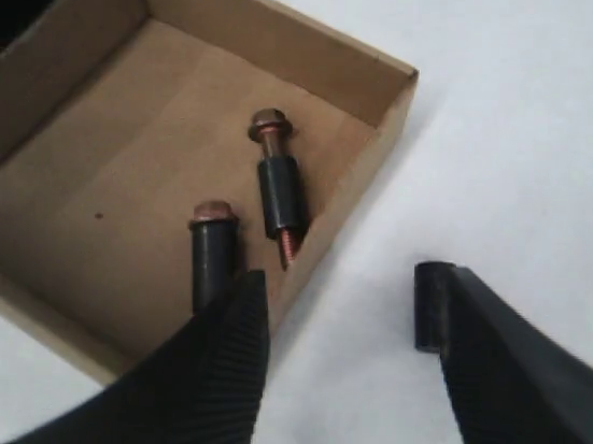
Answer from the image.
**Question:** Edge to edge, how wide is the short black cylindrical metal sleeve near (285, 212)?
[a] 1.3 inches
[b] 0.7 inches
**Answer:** b

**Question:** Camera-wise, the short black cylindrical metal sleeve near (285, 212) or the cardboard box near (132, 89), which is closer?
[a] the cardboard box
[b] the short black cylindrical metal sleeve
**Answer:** b

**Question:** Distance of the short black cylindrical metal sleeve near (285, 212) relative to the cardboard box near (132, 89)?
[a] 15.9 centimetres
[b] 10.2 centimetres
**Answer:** b

